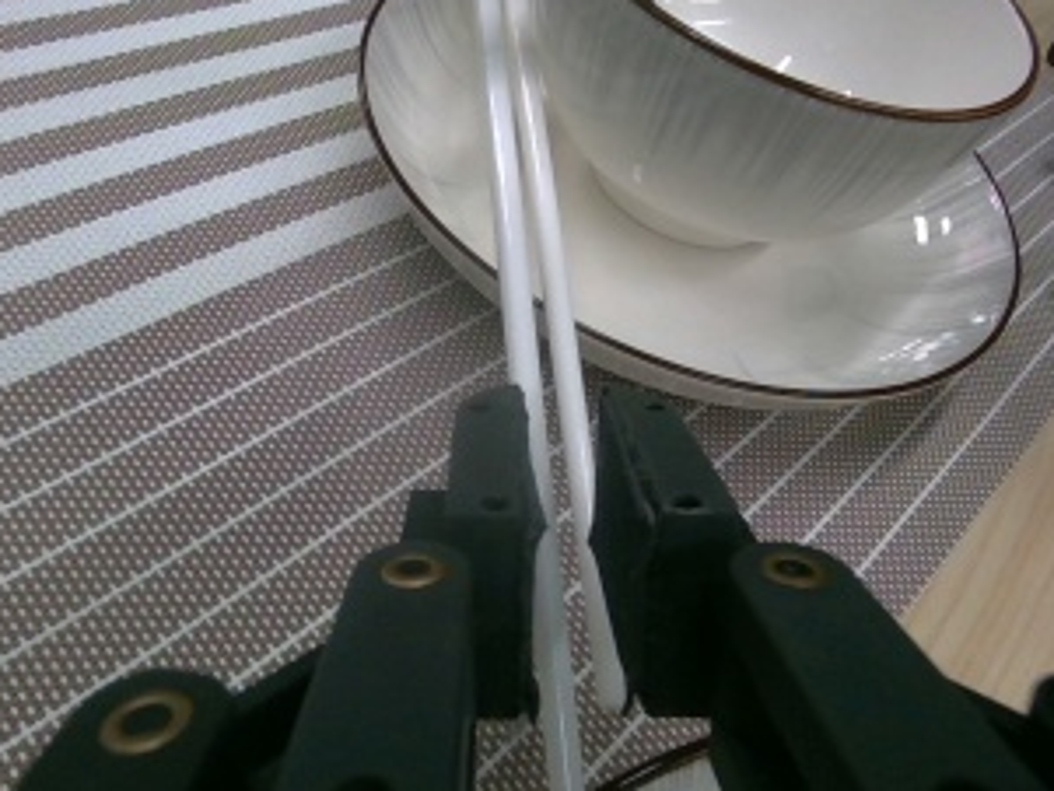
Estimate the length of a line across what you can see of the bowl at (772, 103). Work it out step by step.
Actual size ~ 9.1 cm
Opposite edges: (555, 113), (1003, 113)
Size in pixels = 1003 - 555 = 448 px
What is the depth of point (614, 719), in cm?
13.0
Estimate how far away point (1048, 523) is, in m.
0.19
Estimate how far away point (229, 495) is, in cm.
14.8
